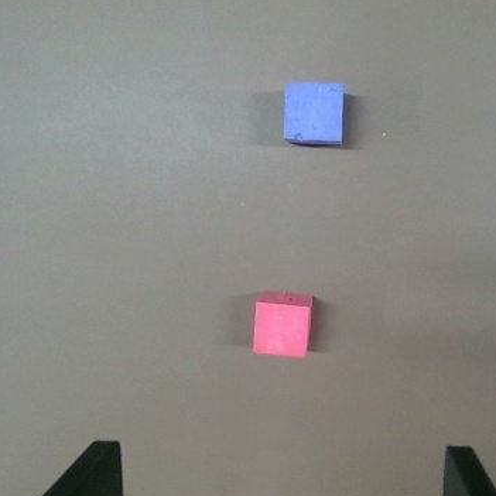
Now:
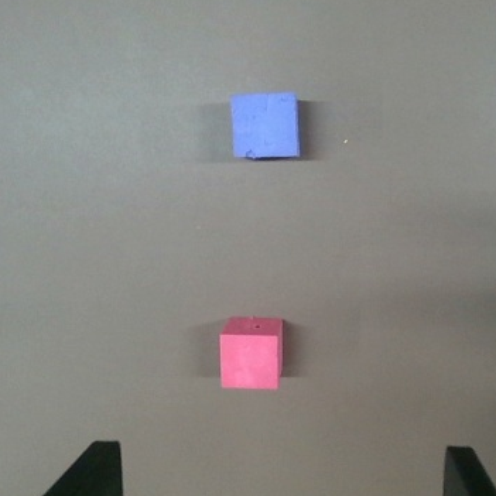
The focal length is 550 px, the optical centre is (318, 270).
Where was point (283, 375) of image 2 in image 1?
[310, 347]
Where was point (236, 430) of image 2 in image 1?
[261, 399]
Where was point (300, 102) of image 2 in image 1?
[346, 95]
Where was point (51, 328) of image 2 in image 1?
[98, 289]
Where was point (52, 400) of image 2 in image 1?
[92, 358]
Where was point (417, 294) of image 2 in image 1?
[440, 281]
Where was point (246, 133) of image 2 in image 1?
[296, 117]
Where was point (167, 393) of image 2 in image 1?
[199, 359]
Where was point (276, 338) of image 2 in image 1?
[307, 309]
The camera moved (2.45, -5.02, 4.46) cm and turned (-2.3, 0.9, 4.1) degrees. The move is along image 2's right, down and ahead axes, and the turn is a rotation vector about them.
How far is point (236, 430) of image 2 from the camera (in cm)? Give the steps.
In image 1: (261, 399)
Lens distortion: small
With the camera's turn undone = (261, 399) rotated by (2.3, -0.9, -4.1) degrees = (261, 380)
Parallax in y = 380 - 430 = -50 px
Pixels from centre = 380 - 270 = 110 px
Depth = (focal length · move down - pixels from centre · move ahead) / parallax = (550 · (-5.02) - 110 · 4.46) / (-50) = (-2761 - 490.6) / (-50) = -3251.6 / (-50) = 65.0 cm
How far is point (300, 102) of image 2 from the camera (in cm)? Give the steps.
In image 1: (346, 95)
Lens distortion: small
With the camera's turn undone = (346, 95) rotated by (2.3, -0.9, -4.1) degrees = (324, 69)
Parallax in y = 69 - 102 = -33 px
Pixels from centre = 69 - 270 = -201 px
Depth = (focal length · move down - pixels from centre · move ahead) / parallax = (550 · (-5.02) - (-201) · 4.46) / (-33) = (-2761 - (-896.46)) / (-33) = -1864.54 / (-33) = 56.5 cm
